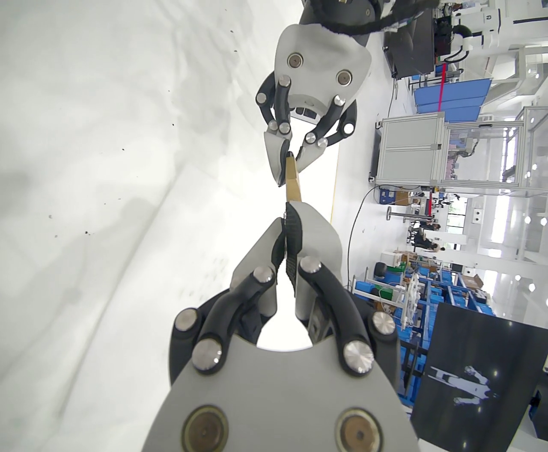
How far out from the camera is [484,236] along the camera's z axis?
5090 millimetres

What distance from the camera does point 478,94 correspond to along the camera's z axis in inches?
192.30

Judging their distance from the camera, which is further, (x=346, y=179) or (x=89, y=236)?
(x=346, y=179)

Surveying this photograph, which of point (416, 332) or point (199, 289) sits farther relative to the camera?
point (416, 332)

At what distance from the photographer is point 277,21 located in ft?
1.035

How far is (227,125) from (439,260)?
7335 mm

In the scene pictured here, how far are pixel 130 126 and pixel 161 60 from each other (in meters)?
0.080

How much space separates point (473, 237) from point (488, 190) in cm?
400.3

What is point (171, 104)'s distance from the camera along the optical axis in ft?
0.700

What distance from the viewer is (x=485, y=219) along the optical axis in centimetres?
508.0

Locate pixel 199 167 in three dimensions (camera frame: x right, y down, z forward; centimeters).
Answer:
(-9.3, -6.1, 24.7)

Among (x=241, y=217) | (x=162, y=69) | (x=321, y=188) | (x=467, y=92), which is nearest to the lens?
(x=162, y=69)

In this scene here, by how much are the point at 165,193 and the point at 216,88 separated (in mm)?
148

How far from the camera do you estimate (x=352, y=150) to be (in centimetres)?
235.5

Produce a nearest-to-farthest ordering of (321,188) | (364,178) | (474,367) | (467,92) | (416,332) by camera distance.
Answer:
(321,188) → (474,367) → (364,178) → (416,332) → (467,92)

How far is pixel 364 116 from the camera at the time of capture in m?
2.543

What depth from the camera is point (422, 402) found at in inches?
68.24

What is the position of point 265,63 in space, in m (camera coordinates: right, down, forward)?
(-0.016, -0.239, 0.309)

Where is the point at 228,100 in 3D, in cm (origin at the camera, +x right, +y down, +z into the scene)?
(-6.4, -15.6, 26.8)

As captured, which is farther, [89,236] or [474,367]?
[474,367]

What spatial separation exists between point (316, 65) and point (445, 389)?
270.7 centimetres

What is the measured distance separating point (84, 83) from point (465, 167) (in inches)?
177.74

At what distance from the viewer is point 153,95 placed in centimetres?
20.0
